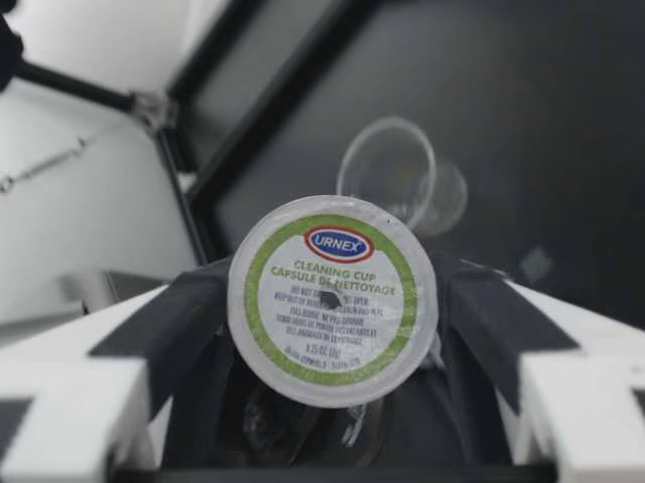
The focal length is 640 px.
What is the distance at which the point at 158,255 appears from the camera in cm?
77.7

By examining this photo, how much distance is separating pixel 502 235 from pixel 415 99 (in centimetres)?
14.4

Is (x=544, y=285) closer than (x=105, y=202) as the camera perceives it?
Yes

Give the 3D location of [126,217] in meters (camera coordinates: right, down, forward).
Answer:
(-0.274, -0.026, 0.817)

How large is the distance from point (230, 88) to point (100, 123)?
0.845 feet

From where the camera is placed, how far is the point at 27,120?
32.87 inches

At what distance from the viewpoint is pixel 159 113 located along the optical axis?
2.677 ft

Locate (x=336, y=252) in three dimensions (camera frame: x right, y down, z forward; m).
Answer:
(-0.001, 0.002, 0.115)

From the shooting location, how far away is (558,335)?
7.5cm

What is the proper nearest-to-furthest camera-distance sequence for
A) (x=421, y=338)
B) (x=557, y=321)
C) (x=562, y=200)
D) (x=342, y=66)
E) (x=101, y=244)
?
1. (x=557, y=321)
2. (x=421, y=338)
3. (x=562, y=200)
4. (x=342, y=66)
5. (x=101, y=244)

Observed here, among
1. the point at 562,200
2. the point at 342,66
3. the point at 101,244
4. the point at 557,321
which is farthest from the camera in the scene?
the point at 101,244

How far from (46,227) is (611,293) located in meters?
0.661

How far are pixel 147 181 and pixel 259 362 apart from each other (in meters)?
0.751

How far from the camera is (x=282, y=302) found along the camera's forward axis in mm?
113

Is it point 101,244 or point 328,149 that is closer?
point 328,149

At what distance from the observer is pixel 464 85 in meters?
0.501

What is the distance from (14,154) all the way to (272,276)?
807 mm

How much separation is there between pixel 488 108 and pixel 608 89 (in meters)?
0.089

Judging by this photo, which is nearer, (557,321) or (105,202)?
(557,321)

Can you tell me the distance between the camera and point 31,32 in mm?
795

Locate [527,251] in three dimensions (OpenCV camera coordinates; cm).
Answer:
(12.9, 0.9, 45.0)

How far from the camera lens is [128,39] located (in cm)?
85.5

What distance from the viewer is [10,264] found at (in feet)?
2.447
